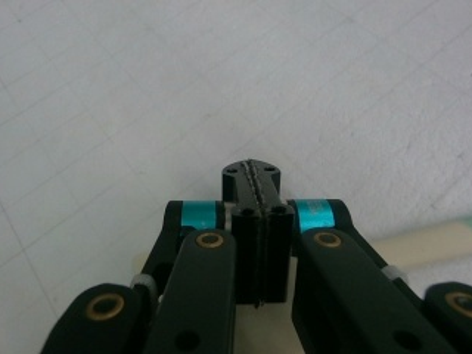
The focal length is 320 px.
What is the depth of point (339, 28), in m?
0.14
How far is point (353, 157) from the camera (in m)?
0.12
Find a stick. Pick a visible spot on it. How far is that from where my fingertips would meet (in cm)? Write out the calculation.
Where the fingertips would meet: at (240, 195), depth ~ 11.2 cm
Stick: at (462, 232), depth ~ 10.0 cm
Ahead = object depth - fingertip depth = 10.0 - 11.2 = -1.2 cm
Right of the fingertips ~ 6.9 cm
Down from the fingertips ~ 1.1 cm
Distance = sqrt(ahead**2 + right**2 + down**2) = sqrt((-1.2)**2 + 6.9**2 + 1.1**2) = 7.1 cm
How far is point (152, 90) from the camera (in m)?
0.14
